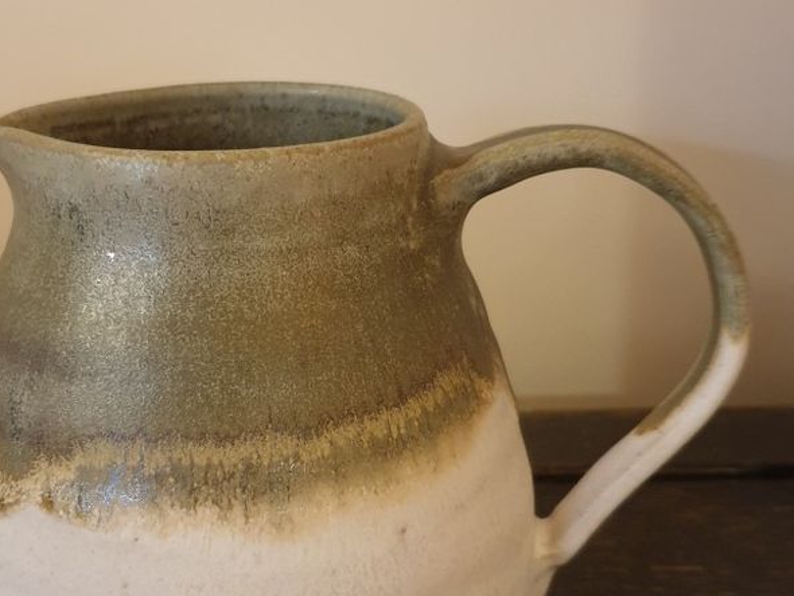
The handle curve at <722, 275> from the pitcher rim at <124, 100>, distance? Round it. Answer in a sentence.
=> As the crow flies, the handle curve at <722, 275> to the pitcher rim at <124, 100> is 5 inches.
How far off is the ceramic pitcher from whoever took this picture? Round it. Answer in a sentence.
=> From the viewpoint of this photo, the ceramic pitcher is 12 inches away.
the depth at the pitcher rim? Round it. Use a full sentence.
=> The distance from the camera to the pitcher rim comes out to 15 inches.
